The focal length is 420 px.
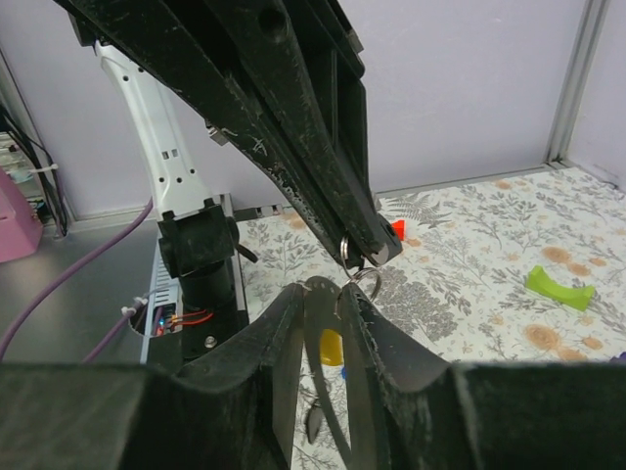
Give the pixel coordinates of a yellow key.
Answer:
(330, 348)

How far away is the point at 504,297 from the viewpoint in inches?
21.78

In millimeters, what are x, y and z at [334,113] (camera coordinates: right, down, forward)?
(8, -44, 154)

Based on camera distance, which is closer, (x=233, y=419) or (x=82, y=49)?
(x=233, y=419)

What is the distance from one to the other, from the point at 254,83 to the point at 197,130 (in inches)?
26.20

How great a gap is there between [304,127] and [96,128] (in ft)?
2.291

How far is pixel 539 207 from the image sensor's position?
2.415ft

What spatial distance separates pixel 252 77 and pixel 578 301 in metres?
0.554

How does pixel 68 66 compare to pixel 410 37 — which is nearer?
pixel 68 66

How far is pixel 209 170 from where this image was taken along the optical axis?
80.4cm

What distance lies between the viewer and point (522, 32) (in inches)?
30.95

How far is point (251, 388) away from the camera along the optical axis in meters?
0.062

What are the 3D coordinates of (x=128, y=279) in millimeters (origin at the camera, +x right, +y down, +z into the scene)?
(-272, 66, 629)

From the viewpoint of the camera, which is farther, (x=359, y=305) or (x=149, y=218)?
(x=149, y=218)

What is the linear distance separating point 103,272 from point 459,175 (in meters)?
0.730

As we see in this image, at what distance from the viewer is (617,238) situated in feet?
2.133

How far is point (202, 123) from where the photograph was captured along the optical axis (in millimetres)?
753

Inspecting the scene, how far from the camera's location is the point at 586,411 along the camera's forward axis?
0.030 m
